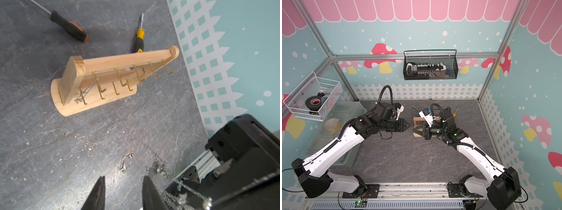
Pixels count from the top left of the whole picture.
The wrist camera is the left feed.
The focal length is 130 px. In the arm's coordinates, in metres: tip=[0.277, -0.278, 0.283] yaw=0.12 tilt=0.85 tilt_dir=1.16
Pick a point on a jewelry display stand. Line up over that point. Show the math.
Jewelry display stand: at (108, 63)
Spot straight below the gripper: (67, 157)
Offset right in the picture ≈ 0.019 m
Offset up in the picture ≈ 0.138 m
Picture right, in the arm's axes = (cos(yaw), sin(yaw)) = (cos(0.12), sin(0.12)) = (0.993, 0.120)
Picture up, in the arm's axes = (-sin(yaw), cos(yaw)) = (-0.120, 0.993)
Move = offset right × picture right + offset up × picture up = 0.019 × (0.993, 0.120) + 0.138 × (-0.120, 0.993) = (0.002, 0.139) m
Goal = tip + move = (0.277, -0.278) + (0.002, 0.139) = (0.279, -0.139) m
Length of the move = √(0.002² + 0.139²) = 0.139 m
Already lined up (within 0.02 m)? 0.139 ≥ 0.02, so no
